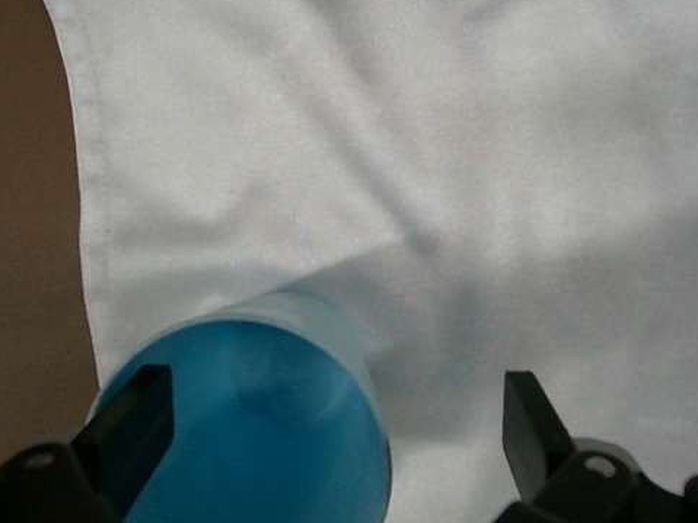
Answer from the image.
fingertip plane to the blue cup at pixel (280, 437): 4.5 cm.
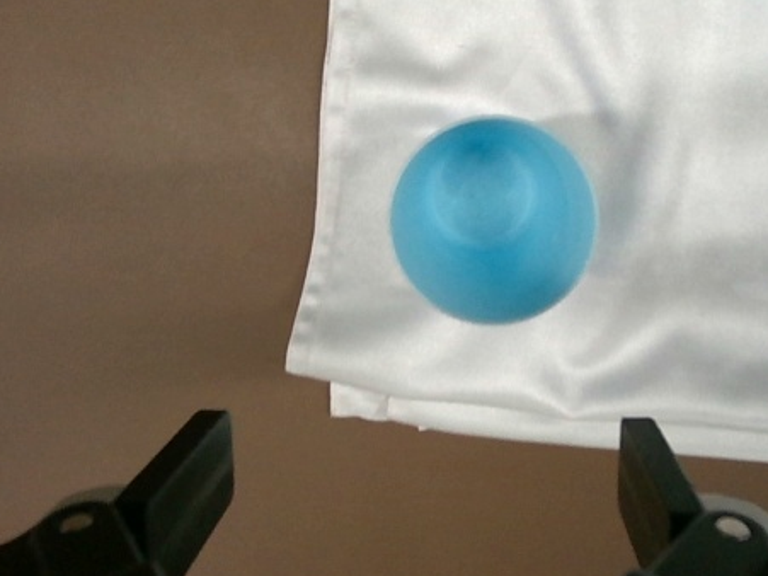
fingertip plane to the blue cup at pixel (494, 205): 7.3 cm.
